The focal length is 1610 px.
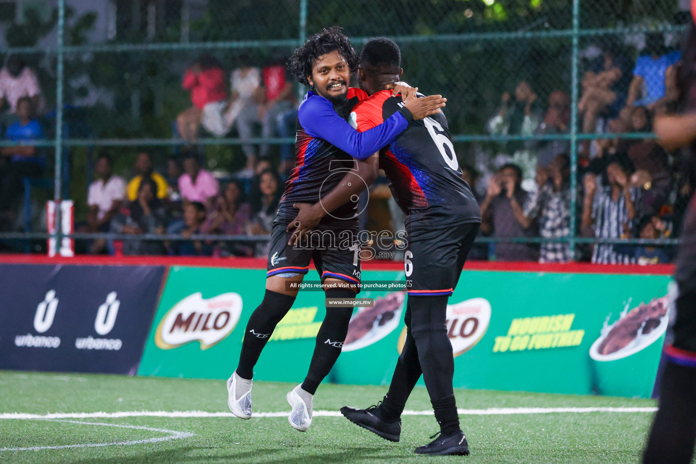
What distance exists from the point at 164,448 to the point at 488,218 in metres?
9.60

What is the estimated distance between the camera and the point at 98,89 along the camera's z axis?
2187 cm

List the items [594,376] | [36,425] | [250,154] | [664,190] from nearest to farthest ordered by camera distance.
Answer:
[36,425], [594,376], [664,190], [250,154]

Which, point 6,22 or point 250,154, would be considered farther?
point 6,22

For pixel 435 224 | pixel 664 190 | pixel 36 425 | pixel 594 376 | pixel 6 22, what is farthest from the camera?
pixel 6 22

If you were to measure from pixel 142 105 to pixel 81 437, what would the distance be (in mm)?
14618

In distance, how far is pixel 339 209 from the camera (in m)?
8.92

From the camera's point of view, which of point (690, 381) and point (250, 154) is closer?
point (690, 381)

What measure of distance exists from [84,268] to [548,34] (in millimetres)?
5178

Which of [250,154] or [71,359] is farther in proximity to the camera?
[250,154]

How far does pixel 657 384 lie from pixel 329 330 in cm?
480

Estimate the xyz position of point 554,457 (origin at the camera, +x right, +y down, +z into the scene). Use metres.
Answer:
(0.98, 1.07, 7.61)

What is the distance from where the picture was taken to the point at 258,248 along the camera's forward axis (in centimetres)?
1844

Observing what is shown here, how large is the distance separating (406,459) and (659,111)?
9.60 meters

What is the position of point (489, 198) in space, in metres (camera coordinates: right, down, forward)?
(1.53, -0.36, 17.34)

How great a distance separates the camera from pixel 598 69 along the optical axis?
1705 cm

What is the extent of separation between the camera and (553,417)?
10.6m

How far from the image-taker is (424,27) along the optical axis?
65.8ft

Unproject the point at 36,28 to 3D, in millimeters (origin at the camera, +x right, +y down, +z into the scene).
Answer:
(-4851, -3167, 24984)

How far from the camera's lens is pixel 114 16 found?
80.7ft

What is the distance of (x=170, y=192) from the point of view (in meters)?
20.5

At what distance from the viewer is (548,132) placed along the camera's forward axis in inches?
661

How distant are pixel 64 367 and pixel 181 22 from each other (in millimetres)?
8080
